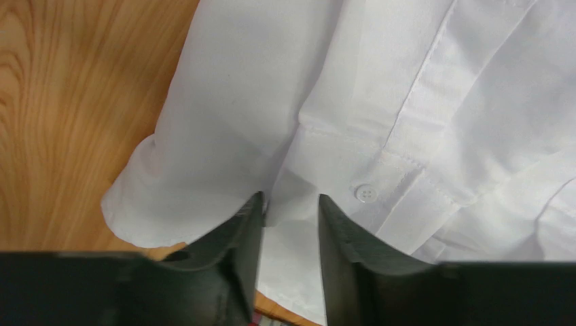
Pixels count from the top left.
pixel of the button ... (366, 193)
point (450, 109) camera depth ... 5.5 inches
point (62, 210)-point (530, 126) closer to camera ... Point (530, 126)
